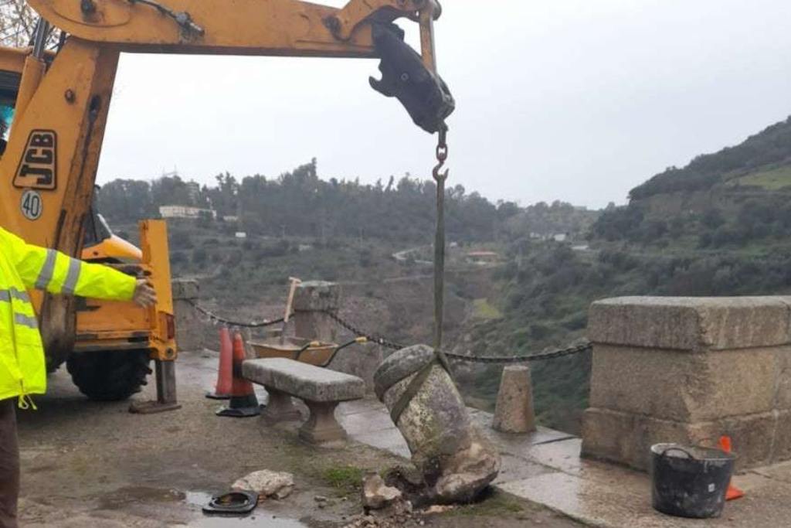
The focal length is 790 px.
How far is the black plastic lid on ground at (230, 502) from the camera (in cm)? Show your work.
Edges: (203, 506), (257, 506)
Actual size ≈ 33.9 cm
Size in the image = 257 − 203 = 54 px
Distance = focal length × actual size ÷ size in the image = 790 × 33.9 ÷ 54 = 495.9 cm
